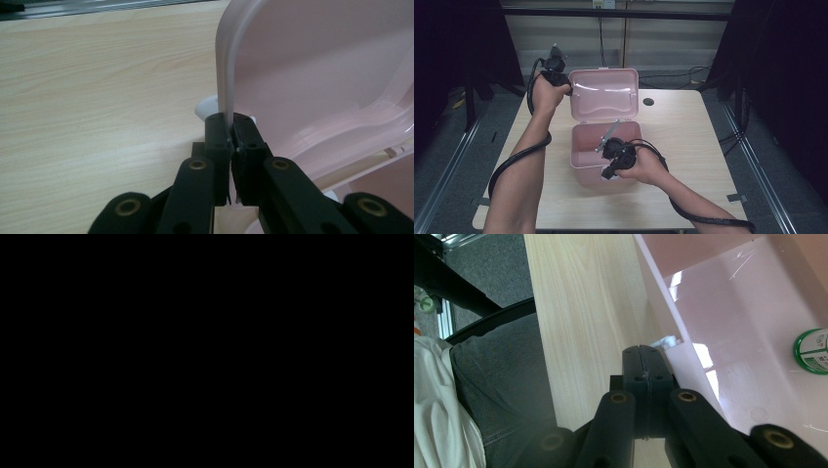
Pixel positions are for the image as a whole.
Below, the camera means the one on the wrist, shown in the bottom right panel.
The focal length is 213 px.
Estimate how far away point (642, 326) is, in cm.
22.0
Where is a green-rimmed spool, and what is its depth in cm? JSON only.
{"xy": [813, 351], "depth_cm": 16.9}
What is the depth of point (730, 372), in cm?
19.5
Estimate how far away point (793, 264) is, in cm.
19.6
